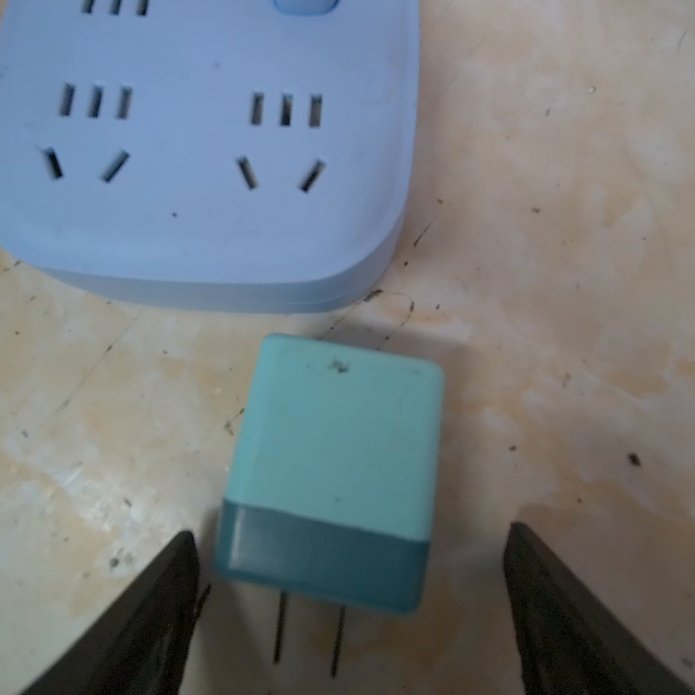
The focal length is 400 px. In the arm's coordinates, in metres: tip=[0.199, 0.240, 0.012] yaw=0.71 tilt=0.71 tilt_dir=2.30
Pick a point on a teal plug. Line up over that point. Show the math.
Teal plug: pixel (336, 448)
Spot straight below the gripper: (344, 558)
Offset right in the picture ≈ -0.002 m
Offset up in the picture ≈ 0.024 m
Picture right, in the arm's axes = (cos(yaw), sin(yaw)) = (cos(0.71), sin(0.71)) = (0.758, 0.652)
Picture up, in the arm's axes = (-sin(yaw), cos(yaw)) = (-0.652, 0.758)
Move = offset right × picture right + offset up × picture up = -0.002 × (0.758, 0.652) + 0.024 × (-0.652, 0.758) = (-0.017, 0.017) m
New position = tip + move = (0.199, 0.240) + (-0.017, 0.017) = (0.182, 0.257) m
Distance to move = √((-0.017)² + 0.017²) = 0.024 m
Lined up before the move (within 0.02 m)? 0.024 ≥ 0.02, so no
